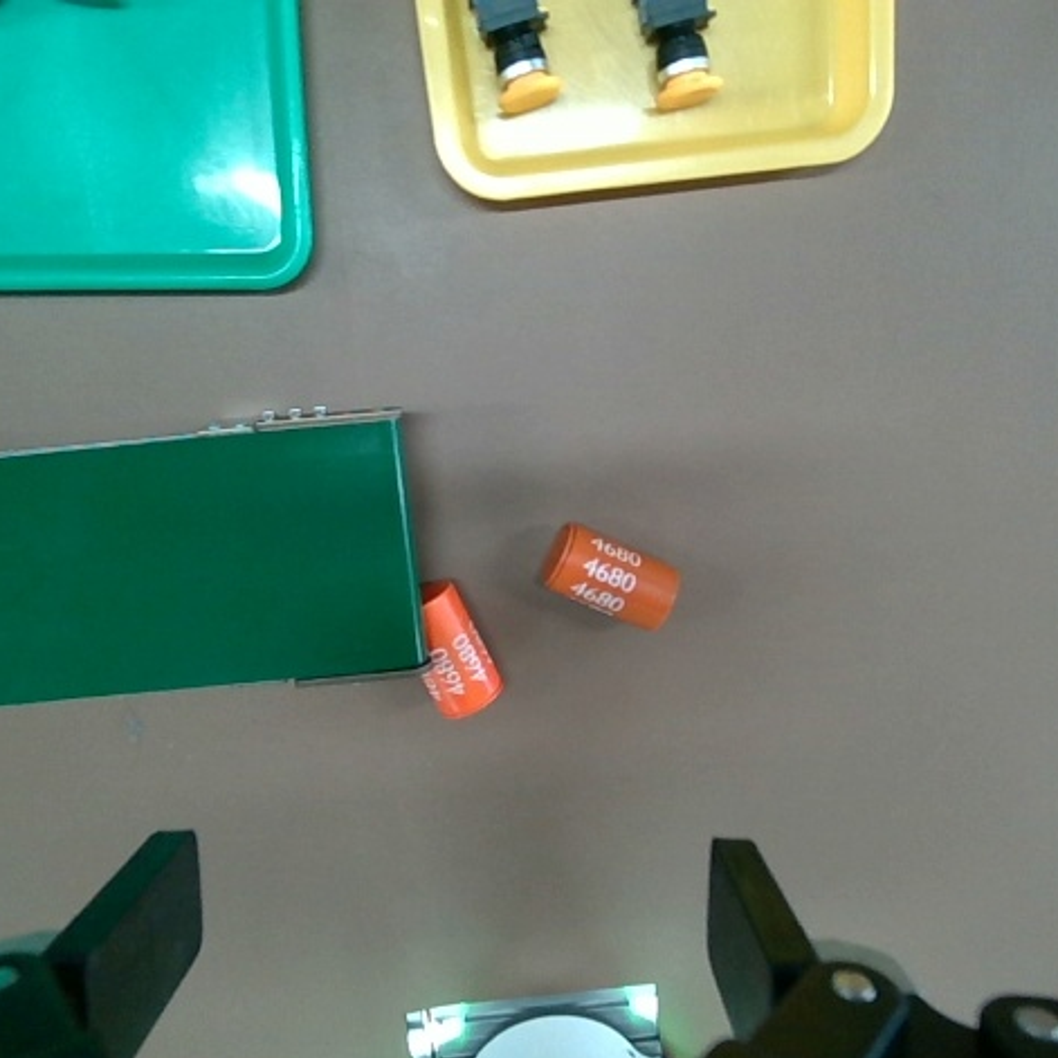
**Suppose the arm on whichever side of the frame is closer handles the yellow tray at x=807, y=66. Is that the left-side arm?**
No

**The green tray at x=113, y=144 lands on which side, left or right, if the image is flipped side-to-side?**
Right

